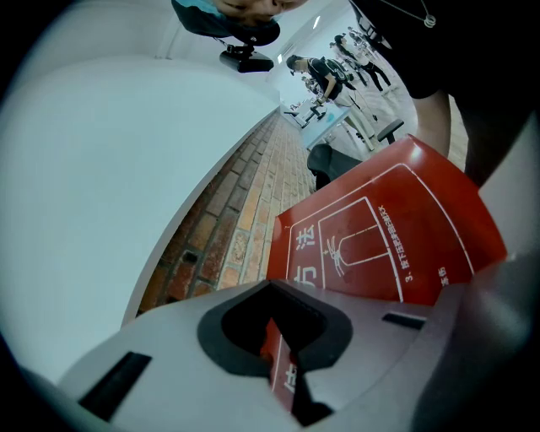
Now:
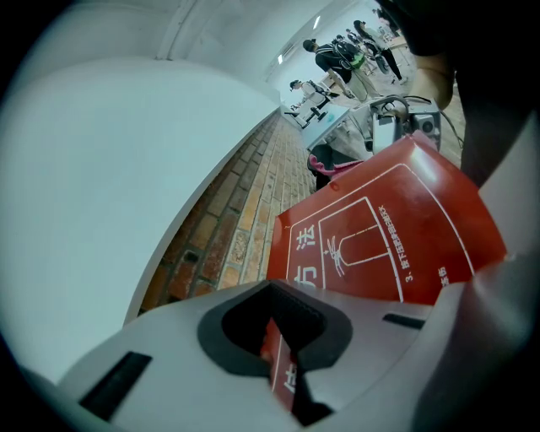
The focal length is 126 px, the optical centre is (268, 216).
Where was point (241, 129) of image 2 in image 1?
[241, 128]
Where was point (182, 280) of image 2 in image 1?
[181, 281]
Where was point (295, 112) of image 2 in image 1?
[295, 112]
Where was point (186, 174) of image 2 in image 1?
[185, 172]
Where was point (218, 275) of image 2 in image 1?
[218, 275]
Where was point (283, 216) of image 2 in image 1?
[282, 216]
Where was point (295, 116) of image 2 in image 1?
[295, 115]
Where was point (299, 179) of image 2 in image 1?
[298, 178]
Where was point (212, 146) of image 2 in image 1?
[211, 145]
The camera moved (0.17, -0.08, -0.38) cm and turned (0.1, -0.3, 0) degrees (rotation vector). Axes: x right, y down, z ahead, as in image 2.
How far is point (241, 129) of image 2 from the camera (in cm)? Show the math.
In image 1: (241, 128)
Lens distortion: too large to triangulate
Estimated depth ≈ 49.1 cm
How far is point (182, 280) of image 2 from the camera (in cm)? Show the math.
In image 1: (181, 281)
Lens distortion: too large to triangulate
Estimated depth ≈ 24.7 cm
